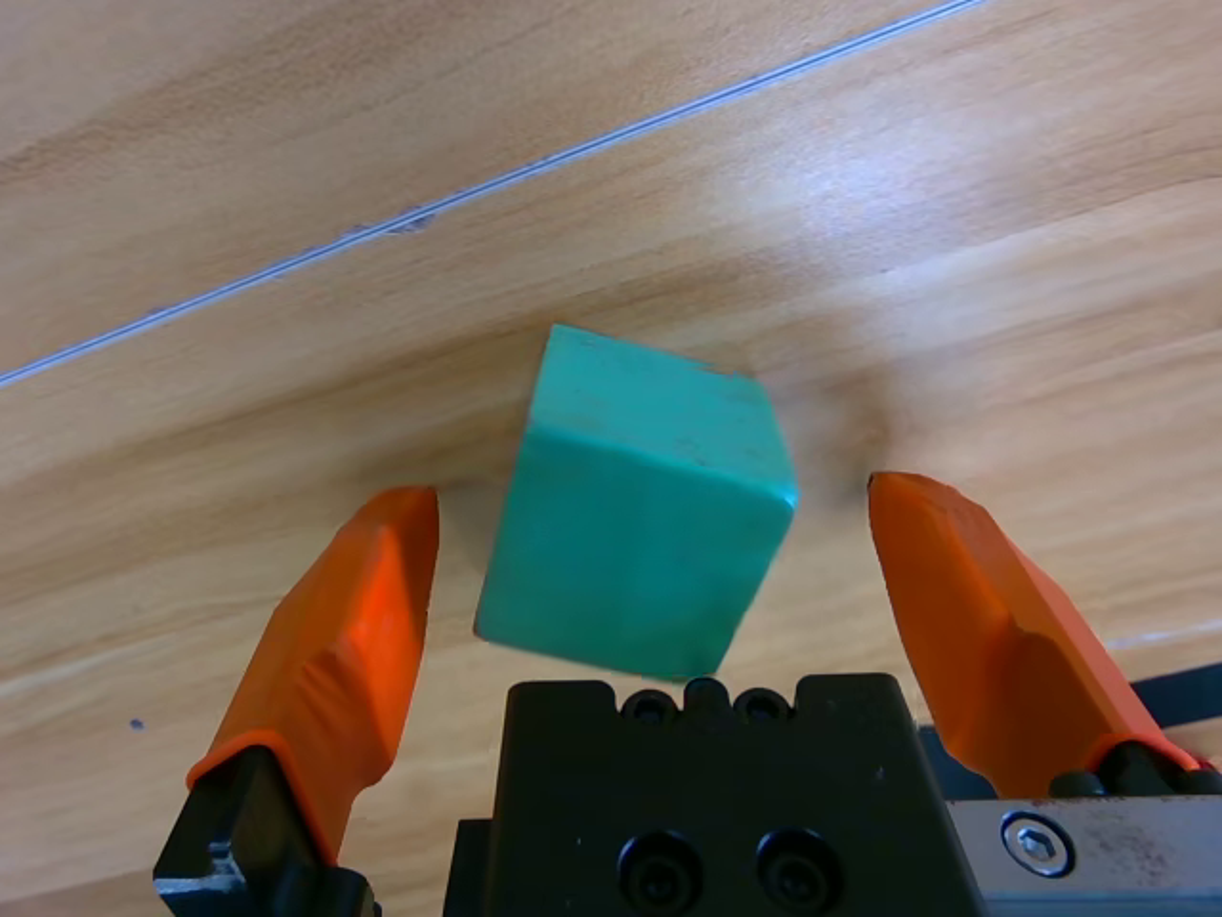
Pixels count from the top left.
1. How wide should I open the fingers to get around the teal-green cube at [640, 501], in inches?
1.5
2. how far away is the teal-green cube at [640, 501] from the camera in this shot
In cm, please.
10.5
